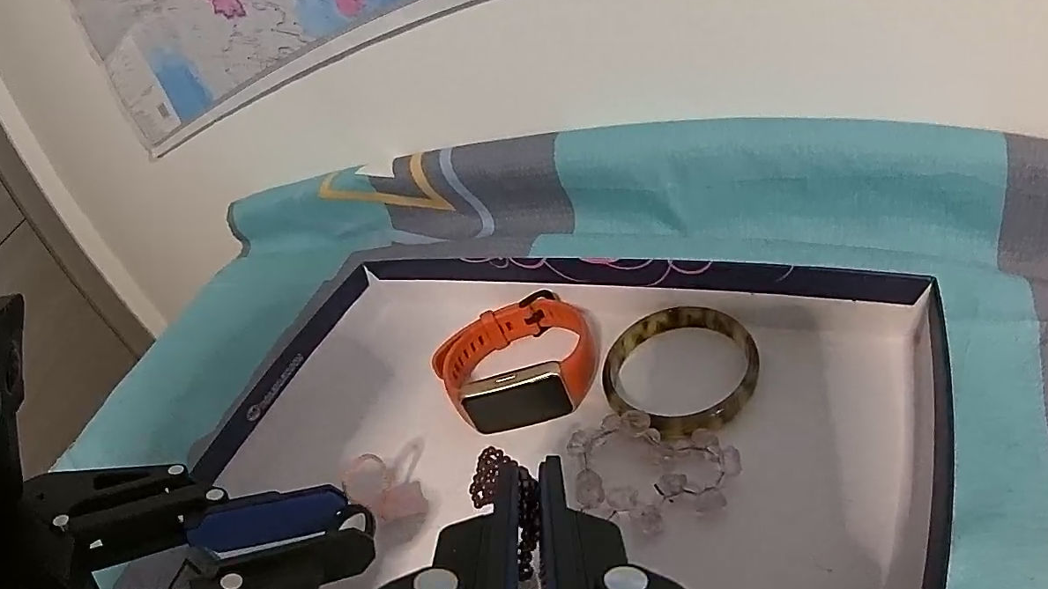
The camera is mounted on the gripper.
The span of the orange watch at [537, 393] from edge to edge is 0.063 m.
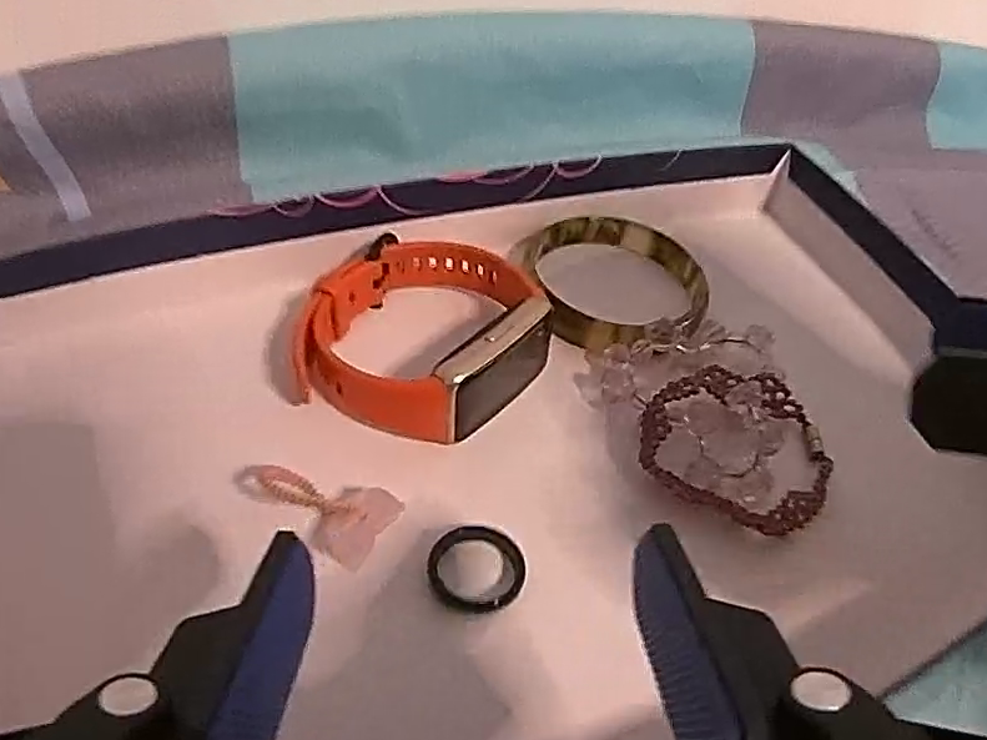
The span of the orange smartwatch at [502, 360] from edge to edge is 0.066 m.
